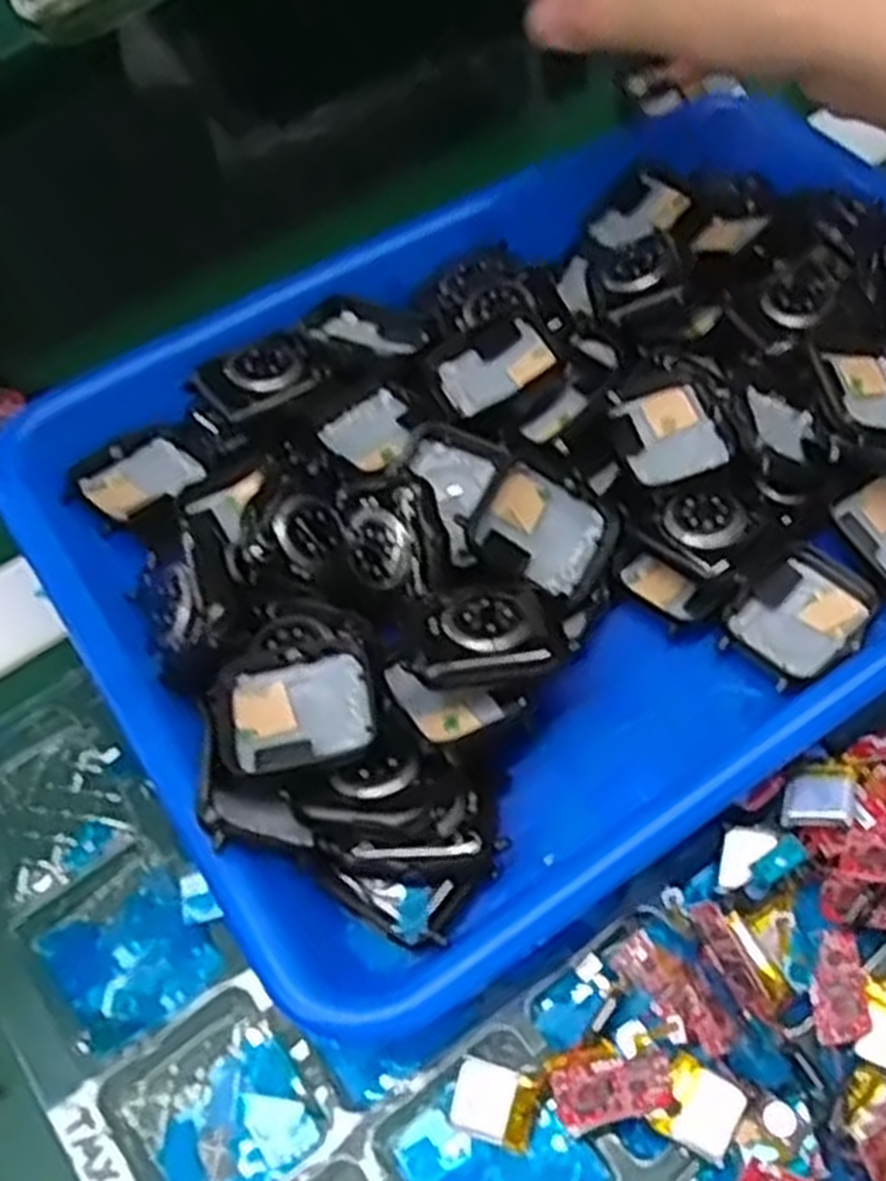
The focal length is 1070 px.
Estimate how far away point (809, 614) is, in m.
0.32
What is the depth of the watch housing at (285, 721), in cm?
28.7
